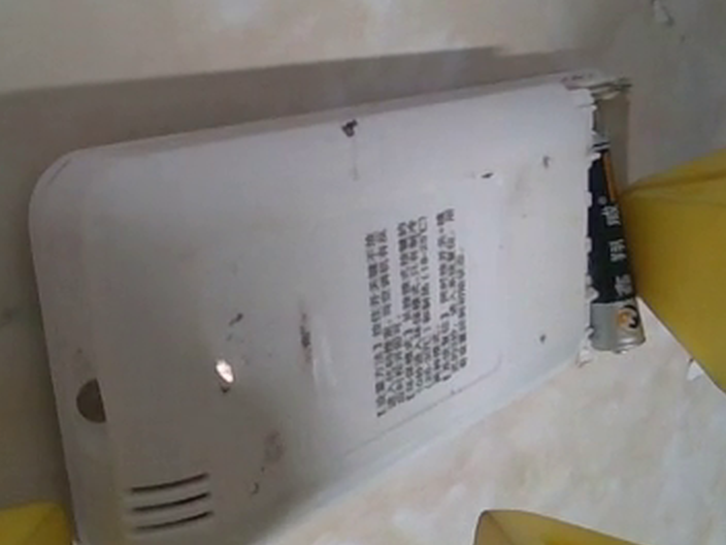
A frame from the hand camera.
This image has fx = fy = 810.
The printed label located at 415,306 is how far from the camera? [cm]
11.3 cm
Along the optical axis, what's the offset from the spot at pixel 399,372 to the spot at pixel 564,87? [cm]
2.7 cm
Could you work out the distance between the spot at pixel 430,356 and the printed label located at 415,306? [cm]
0.8 cm
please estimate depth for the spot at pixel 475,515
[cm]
16.6 cm
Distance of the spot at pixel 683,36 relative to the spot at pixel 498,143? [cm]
10.6 cm
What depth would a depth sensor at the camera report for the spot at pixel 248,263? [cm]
9.1 cm
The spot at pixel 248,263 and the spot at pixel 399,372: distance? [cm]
3.1 cm
